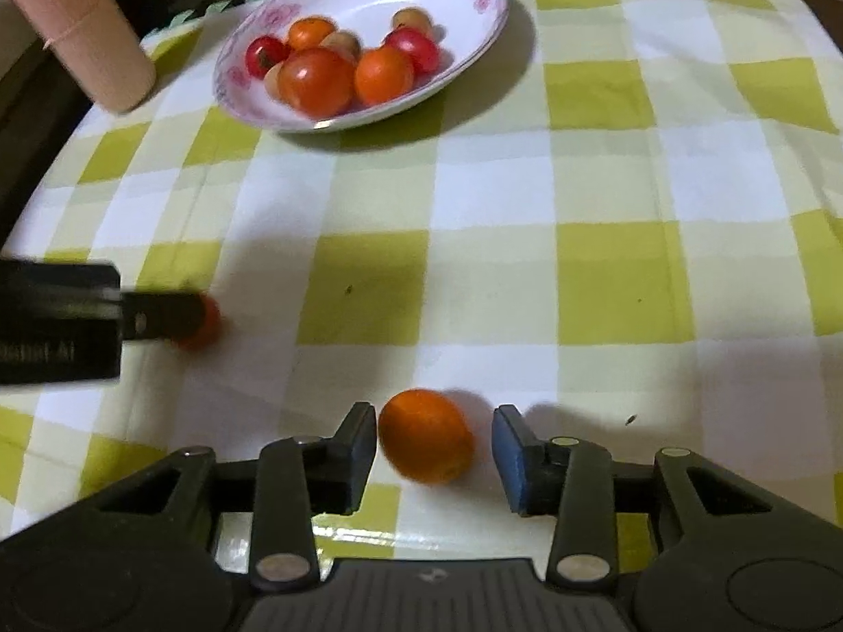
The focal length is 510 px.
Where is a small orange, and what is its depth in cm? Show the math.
Location: (425, 439)
Opposite edges: (402, 391), (447, 481)
Span in pixels = sqrt((447 - 402)^2 + (481 - 391)^2) = 101 px
Physical span ≈ 2.9 cm
Depth = focal length * physical span / span in pixels = 510 * 2.9 / 101 = 14.6 cm
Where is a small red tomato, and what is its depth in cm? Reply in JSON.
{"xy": [265, 52], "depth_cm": 27.3}
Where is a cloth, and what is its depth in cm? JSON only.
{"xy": [650, 228], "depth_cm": 20.9}
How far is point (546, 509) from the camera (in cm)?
9.7
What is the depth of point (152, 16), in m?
0.408
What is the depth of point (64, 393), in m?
0.231
